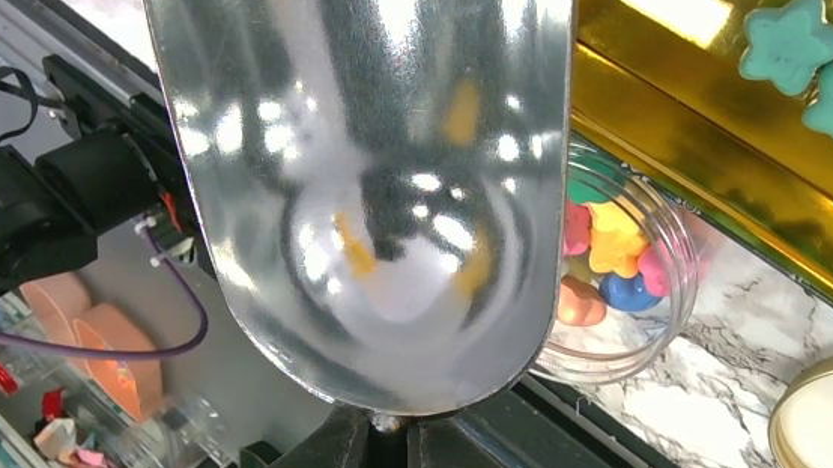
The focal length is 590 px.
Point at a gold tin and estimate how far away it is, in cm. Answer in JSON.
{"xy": [662, 97], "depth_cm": 18.5}
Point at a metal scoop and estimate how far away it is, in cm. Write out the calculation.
Location: (367, 101)
Edges: (193, 190), (563, 190)
Size in the image = 563 − 193 = 370 px
True size ≈ 5.6 cm
Distance = focal length × true size ÷ size in the image = 590 × 5.6 ÷ 370 = 8.9 cm
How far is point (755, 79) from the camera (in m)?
0.157
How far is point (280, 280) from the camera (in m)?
0.094
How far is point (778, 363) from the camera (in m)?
0.225
